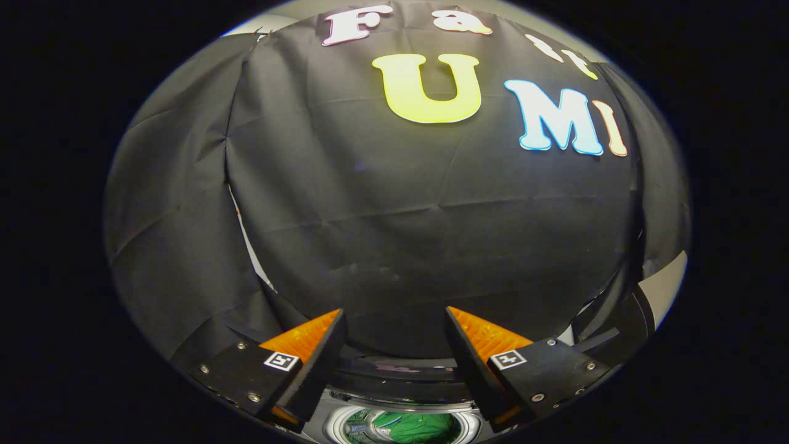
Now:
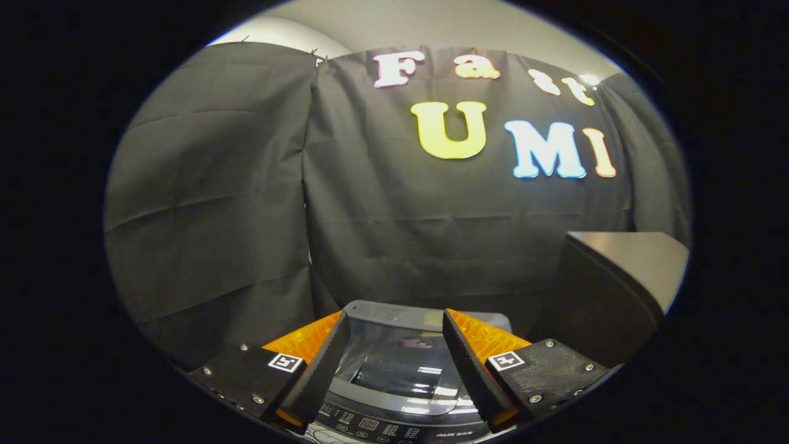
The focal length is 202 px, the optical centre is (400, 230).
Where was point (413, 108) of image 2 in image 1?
[376, 62]
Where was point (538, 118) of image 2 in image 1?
[545, 81]
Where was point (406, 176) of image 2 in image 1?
[368, 152]
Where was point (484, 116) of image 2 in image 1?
[476, 71]
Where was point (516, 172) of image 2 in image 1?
[524, 143]
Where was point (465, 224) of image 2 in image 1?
[457, 215]
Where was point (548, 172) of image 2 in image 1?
[563, 145]
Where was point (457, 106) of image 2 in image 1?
[439, 58]
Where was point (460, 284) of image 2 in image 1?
[453, 287]
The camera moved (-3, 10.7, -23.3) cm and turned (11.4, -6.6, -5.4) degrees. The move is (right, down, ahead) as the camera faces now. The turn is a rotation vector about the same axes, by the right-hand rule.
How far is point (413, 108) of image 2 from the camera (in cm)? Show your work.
Match in image 1: (376, 62)
Lens distortion: too large to triangulate
Depth: about 74.2 cm
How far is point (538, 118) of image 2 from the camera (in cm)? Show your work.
Match in image 1: (545, 81)
Lens distortion: too large to triangulate
Depth: about 61.1 cm
